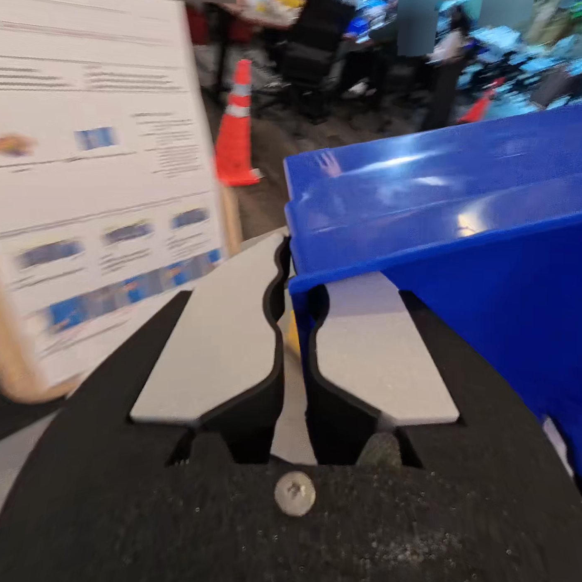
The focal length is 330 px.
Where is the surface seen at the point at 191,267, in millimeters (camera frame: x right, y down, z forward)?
(-151, -39, 518)

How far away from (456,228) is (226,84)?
375.7cm

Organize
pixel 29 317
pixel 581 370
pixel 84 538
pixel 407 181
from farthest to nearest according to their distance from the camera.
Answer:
1. pixel 29 317
2. pixel 581 370
3. pixel 407 181
4. pixel 84 538

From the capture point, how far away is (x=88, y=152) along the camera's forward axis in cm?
38.1

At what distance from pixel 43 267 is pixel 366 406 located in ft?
1.44

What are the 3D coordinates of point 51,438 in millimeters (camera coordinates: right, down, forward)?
(-43, 26, 64)

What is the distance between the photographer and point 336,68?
4216mm

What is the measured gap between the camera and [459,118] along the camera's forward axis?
4.43 meters

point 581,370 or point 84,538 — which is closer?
point 84,538

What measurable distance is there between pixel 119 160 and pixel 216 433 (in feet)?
1.43

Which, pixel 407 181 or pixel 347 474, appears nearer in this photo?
pixel 347 474

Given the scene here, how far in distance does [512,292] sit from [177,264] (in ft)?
1.39

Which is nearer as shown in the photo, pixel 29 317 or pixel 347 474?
pixel 347 474

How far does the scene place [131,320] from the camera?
0.47m

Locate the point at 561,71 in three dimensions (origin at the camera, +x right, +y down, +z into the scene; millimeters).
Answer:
(2084, -1694, 2359)

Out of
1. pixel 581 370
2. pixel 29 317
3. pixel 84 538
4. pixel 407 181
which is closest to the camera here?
pixel 84 538

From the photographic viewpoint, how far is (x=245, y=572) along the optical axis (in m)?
0.04

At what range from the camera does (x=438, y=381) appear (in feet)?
0.23

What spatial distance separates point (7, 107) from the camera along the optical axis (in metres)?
0.33

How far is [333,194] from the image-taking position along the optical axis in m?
0.11

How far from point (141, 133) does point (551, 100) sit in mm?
3245

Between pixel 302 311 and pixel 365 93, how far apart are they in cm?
443.4

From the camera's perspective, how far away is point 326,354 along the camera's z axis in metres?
0.08
